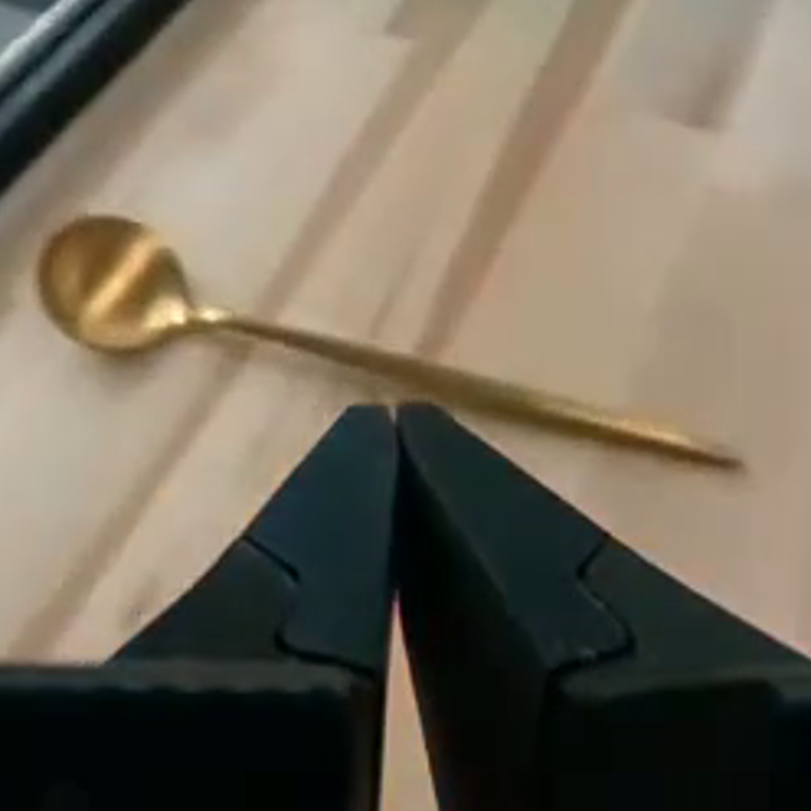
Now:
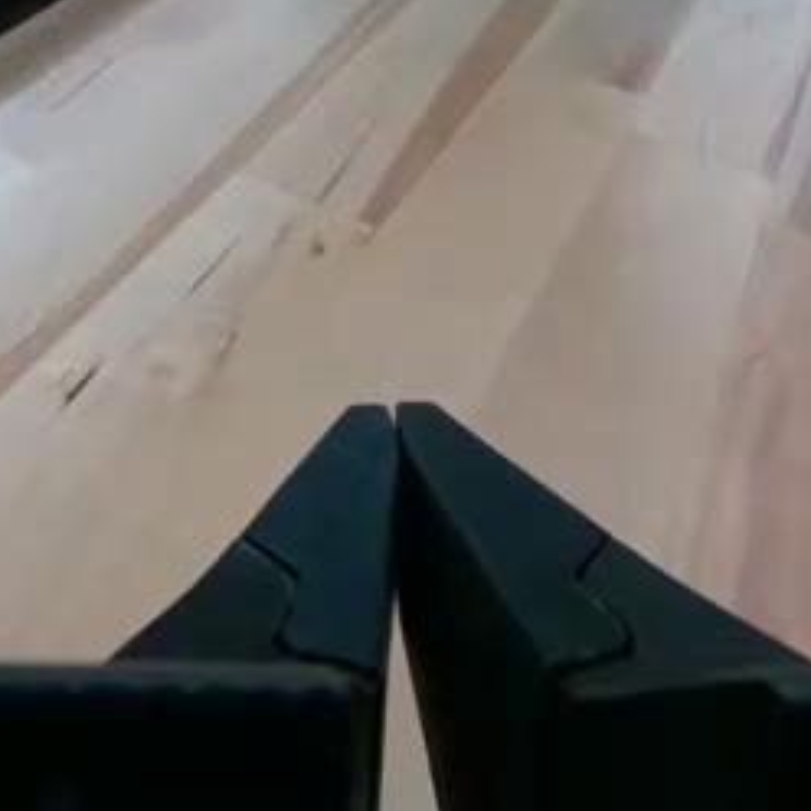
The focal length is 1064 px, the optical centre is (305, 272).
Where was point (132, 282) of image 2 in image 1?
[185, 471]
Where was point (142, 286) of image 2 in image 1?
[195, 474]
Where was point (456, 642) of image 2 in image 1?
on the gripper
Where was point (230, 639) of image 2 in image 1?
on the gripper
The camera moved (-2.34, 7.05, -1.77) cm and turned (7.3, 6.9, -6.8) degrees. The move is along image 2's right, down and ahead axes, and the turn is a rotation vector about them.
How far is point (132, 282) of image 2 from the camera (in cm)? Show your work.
Same point in image 1: (185, 471)
Lens distortion: small
Corrected for the turn = (185, 471) rotated by (-7.3, -6.9, 6.8) degrees = (14, 597)
Disparity in y = 597 − 282 = 315 px
Pixels from centre = 597 − 272 = 325 px
Depth = (focal length × move down − pixels from centre × move ahead) ÷ disparity = (1064 × 7.05 − 325 × (-1.77)) ÷ 315 = (7501.2 − (-575.25)) ÷ 315 = 8076.45 ÷ 315 = 25.6 cm
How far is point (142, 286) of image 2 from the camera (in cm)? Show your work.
Same point in image 1: (195, 474)
Lens distortion: small
Corrected for the turn = (195, 474) rotated by (-7.3, -6.9, 6.8) degrees = (24, 601)
Disparity in y = 601 − 286 = 315 px
Pixels from centre = 601 − 272 = 329 px
Depth = (focal length × move down − pixels from centre × move ahead) ÷ disparity = (1064 × 7.05 − 329 × (-1.77)) ÷ 315 = (7501.2 − (-582.33)) ÷ 315 = 8083.53 ÷ 315 = 25.7 cm
